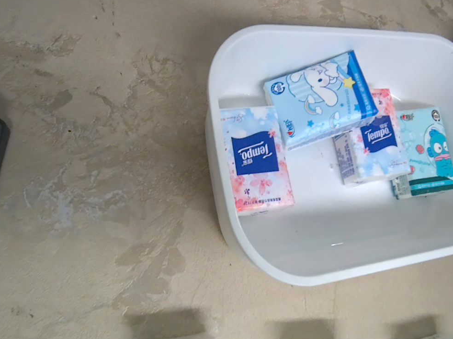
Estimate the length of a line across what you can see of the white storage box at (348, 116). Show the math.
Physical size ~ 16.6 cm
Opposite edges: (331, 28), (380, 271)
Size in pixels = sqrt((380 - 331)**2 + (271 - 28)**2) = 248 px
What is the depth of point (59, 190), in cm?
21.2
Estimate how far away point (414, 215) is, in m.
0.290
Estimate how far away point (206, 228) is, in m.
0.237
